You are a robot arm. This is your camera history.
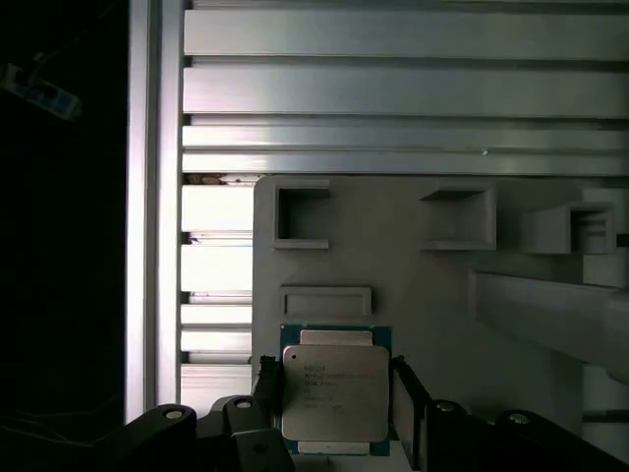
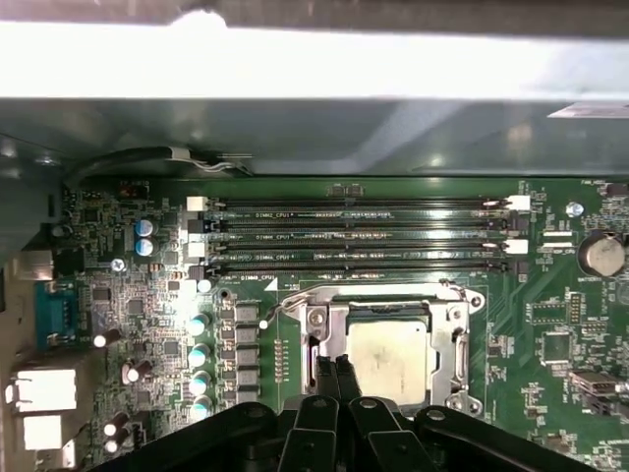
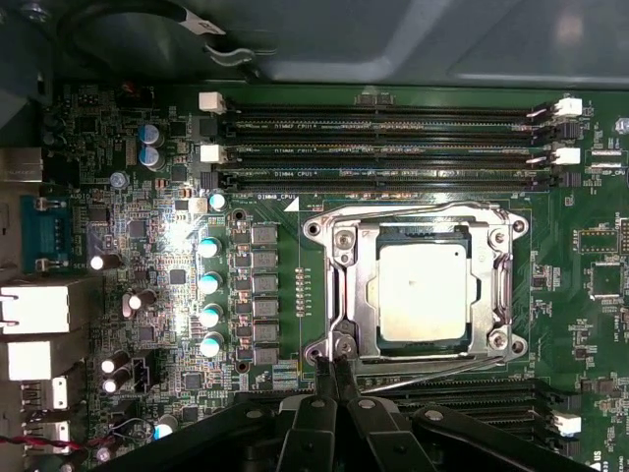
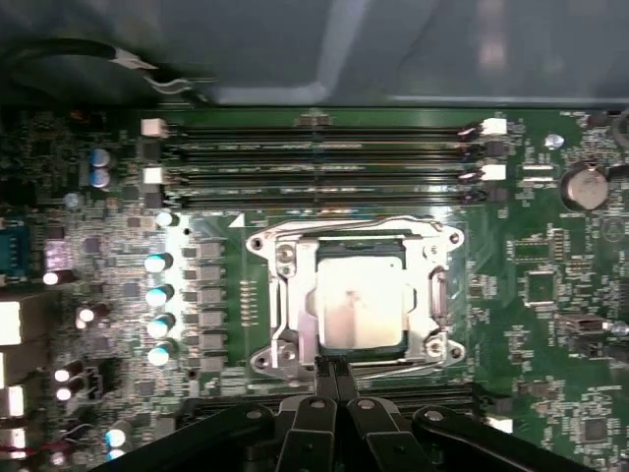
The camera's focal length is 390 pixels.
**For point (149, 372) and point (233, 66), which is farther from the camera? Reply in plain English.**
Point (149, 372) is farther.

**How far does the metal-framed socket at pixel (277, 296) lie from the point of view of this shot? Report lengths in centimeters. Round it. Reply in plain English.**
Close to 18 cm.

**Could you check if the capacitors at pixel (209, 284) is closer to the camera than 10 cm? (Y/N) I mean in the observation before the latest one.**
N

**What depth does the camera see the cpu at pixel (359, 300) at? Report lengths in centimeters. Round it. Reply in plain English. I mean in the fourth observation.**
I'd say 18 cm.

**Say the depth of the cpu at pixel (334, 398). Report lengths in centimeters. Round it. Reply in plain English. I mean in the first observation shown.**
Around 15 cm.

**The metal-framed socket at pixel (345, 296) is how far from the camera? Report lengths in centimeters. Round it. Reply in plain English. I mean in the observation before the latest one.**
I'd estimate 17 cm.

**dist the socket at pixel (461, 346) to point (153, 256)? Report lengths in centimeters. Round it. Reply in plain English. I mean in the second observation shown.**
About 16 cm apart.

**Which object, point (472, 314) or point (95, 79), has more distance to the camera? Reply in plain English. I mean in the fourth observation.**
I'd go with point (472, 314).

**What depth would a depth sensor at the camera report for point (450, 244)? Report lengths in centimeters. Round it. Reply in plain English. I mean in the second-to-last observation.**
Looks like 17 cm.

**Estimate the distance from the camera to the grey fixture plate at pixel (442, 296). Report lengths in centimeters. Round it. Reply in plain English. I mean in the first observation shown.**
It's roughly 25 cm from the lens.

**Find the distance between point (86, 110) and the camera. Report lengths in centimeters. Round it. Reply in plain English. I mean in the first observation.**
Point (86, 110) sits about 109 cm away.

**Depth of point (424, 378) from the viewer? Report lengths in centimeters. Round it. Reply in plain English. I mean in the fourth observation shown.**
I'd say 19 cm.

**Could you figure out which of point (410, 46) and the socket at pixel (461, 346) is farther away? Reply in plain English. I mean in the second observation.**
The farther one is the socket at pixel (461, 346).

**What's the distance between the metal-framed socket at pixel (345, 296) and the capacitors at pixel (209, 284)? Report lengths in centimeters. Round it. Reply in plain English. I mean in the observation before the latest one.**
Estimated: 6 cm.

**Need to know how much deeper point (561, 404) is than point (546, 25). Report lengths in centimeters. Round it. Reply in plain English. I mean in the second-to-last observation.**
Roughly 4 cm.

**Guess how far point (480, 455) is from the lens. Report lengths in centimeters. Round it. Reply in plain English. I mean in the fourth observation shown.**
Looks like 9 cm.

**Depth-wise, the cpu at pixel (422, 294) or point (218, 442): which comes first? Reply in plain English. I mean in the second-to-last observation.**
That would be point (218, 442).

